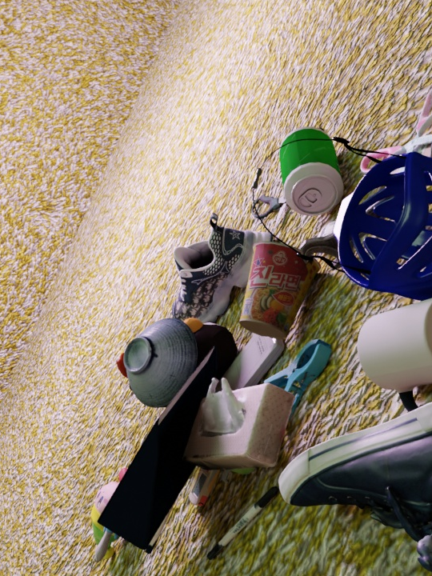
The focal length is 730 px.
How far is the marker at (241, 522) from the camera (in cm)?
91.2
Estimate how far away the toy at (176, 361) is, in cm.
116.0
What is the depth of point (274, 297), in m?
0.960
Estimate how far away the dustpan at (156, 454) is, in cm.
98.1
